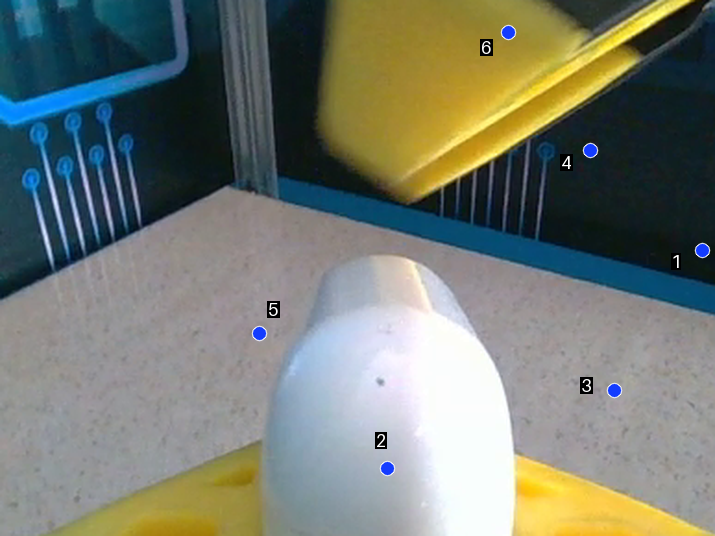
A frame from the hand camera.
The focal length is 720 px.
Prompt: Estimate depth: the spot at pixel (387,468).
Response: 2.1 inches

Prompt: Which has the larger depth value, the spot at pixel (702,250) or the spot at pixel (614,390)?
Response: the spot at pixel (702,250)

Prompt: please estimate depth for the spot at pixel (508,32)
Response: 3.3 inches

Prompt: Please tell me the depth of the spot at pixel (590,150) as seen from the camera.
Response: 25.9 inches

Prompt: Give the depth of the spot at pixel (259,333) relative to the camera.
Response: 23.1 inches

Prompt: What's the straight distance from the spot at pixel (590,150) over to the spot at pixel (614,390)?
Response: 9.7 inches

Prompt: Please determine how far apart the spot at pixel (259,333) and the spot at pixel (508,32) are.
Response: 20.4 inches

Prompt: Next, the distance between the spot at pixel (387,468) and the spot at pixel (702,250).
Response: 26.1 inches

